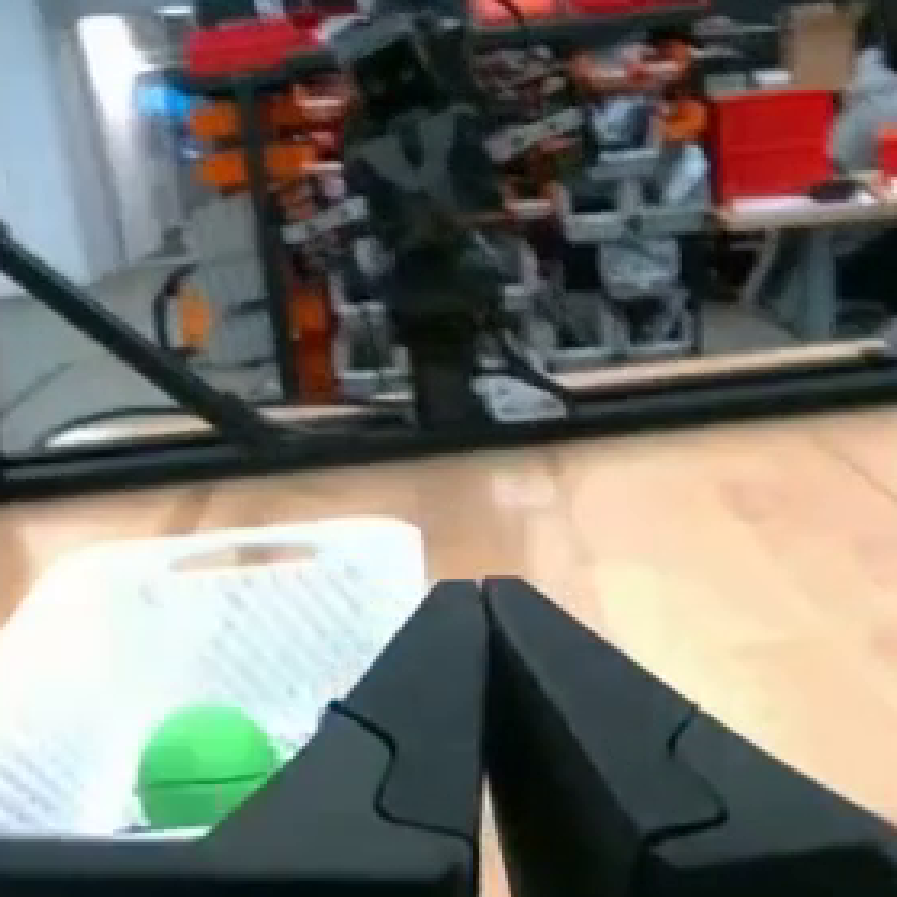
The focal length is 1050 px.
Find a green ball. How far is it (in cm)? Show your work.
Position in the image: (210, 757)
Opposite edges: (144, 819), (246, 717)
Size in pixels = √((246 − 144)² + (819 − 717)²) = 144 px
True size ≈ 4.7 cm
Distance = focal length × true size / size in pixels = 1050 × 4.7 / 144 = 34.3 cm
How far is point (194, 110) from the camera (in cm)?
236.7
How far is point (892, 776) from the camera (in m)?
0.36
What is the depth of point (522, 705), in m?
0.08
